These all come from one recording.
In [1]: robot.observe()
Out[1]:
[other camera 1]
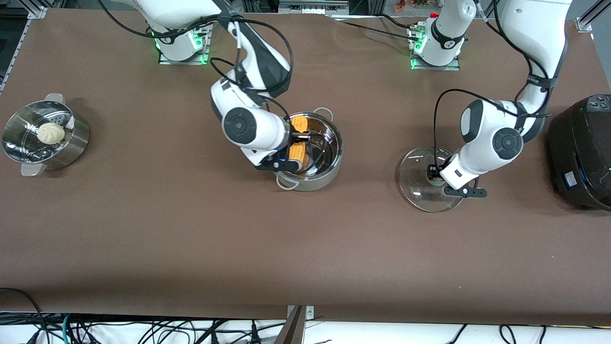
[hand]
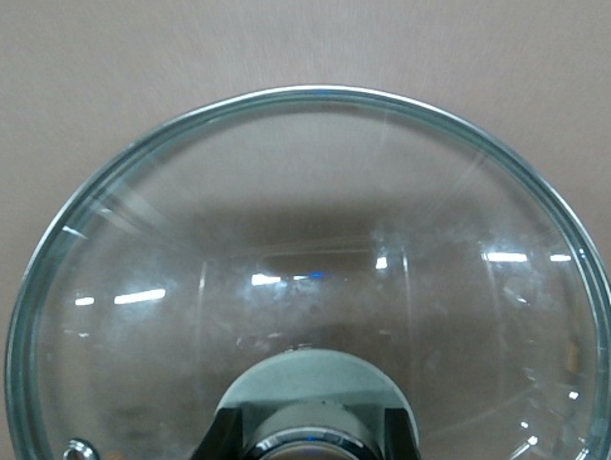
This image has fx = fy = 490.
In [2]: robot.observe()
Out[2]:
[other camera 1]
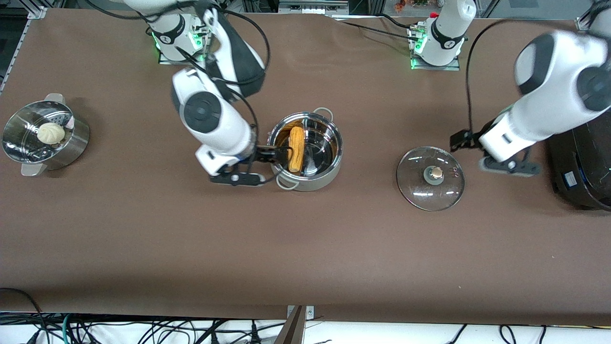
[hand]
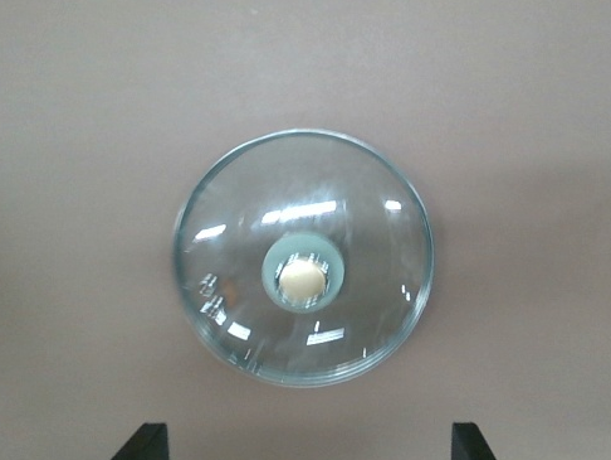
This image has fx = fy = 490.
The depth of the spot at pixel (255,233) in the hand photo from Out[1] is 20 cm.
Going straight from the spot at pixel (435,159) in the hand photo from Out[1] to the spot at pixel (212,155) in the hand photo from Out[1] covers 9 cm.
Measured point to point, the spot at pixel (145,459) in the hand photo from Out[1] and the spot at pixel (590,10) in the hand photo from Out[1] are 25 cm apart.
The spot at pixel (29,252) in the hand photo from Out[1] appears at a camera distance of 20 cm.
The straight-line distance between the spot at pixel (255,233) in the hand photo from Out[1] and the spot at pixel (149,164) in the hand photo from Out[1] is 5 cm.
